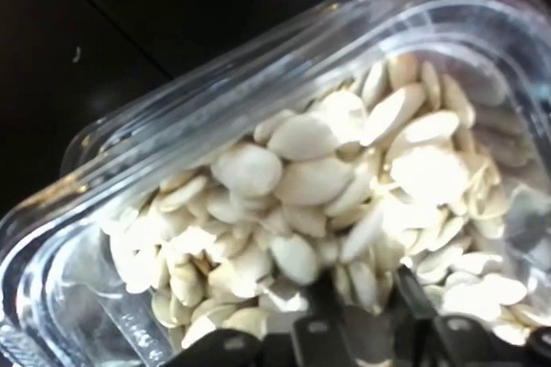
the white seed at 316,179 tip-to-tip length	0.7 inches.
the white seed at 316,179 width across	0.4 inches.
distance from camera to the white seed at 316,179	5.4 inches.
